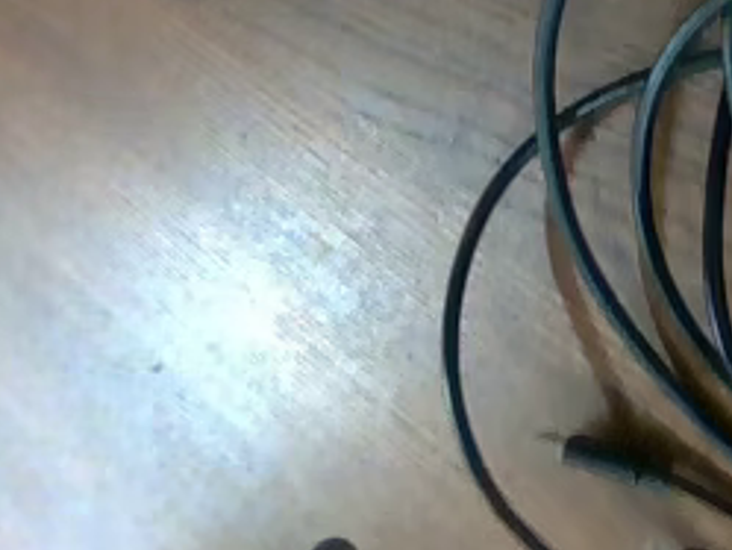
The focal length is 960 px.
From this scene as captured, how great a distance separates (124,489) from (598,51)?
21.5cm

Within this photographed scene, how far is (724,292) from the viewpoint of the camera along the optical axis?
0.551ft

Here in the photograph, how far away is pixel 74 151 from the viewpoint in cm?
31.0

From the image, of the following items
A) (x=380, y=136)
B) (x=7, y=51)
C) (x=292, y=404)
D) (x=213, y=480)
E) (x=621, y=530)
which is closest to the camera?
(x=621, y=530)

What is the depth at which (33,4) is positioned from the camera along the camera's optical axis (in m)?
0.313

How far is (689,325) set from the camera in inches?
6.87

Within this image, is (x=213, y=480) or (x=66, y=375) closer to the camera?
(x=213, y=480)

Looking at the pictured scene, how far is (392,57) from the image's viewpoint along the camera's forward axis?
21.7 centimetres

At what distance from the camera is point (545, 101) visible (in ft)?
0.598

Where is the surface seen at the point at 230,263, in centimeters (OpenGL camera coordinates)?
(-3.5, 0.3, -26.7)

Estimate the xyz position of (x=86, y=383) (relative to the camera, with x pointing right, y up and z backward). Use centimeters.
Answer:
(-8.8, -3.5, -32.6)

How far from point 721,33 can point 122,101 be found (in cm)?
18.4

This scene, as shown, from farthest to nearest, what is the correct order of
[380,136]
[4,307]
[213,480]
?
[4,307] → [213,480] → [380,136]

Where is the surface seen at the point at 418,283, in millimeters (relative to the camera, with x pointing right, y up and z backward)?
(13, -2, -222)

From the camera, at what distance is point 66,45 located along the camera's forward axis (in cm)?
30.4

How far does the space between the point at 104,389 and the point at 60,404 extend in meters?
0.028

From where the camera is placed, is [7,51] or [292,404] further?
[7,51]

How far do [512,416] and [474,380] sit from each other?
0.040 feet

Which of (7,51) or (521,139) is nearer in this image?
(521,139)

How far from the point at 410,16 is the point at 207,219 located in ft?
0.292

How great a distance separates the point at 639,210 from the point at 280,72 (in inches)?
4.19

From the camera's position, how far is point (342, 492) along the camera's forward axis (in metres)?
0.252

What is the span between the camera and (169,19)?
0.883ft
